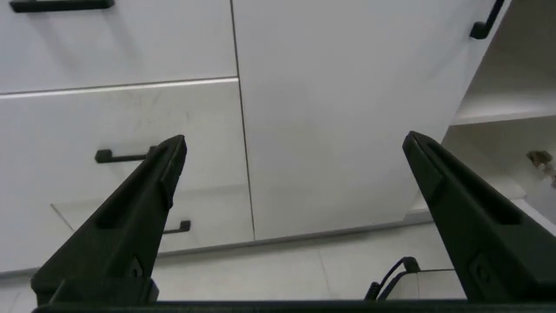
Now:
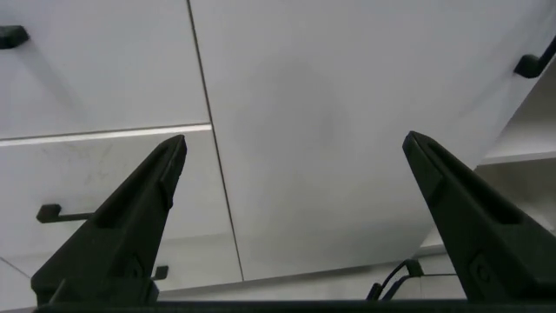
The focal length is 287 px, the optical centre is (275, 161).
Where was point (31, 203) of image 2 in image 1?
[88, 148]
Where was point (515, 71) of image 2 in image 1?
[470, 36]
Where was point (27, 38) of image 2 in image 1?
[113, 3]
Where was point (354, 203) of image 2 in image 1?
[350, 157]
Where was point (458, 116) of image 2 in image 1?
[430, 76]
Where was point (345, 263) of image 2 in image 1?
[344, 222]
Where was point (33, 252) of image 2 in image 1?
[81, 199]
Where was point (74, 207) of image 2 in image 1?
[124, 150]
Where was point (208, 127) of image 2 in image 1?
[236, 80]
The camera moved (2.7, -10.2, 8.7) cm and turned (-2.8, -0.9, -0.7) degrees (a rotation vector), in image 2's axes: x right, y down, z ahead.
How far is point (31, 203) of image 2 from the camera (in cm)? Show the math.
In image 1: (88, 148)
Lens distortion: small
Corrected for the turn = (88, 148) rotated by (2.8, 0.9, 0.7) degrees = (94, 132)
Shift in y = 132 - 203 = -71 px
Pixels from centre = 132 - 161 = -29 px
Depth = (focal length * move down - pixels from centre * move ahead) / shift = (287 * (-10.2) - (-29) * 8.7) / (-71) = (-2927.4 - (-252.3)) / (-71) = -2675.1 / (-71) = 37.7 cm
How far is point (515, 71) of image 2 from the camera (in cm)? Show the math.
In image 1: (470, 36)
Lens distortion: small
Corrected for the turn = (470, 36) rotated by (2.8, 0.9, 0.7) degrees = (483, 20)
Shift in y = 20 - 71 = -51 px
Pixels from centre = 20 - 161 = -141 px
Depth = (focal length * move down - pixels from centre * move ahead) / shift = (287 * (-10.2) - (-141) * 8.7) / (-51) = (-2927.4 - (-1226.7)) / (-51) = -1700.7 / (-51) = 33.3 cm
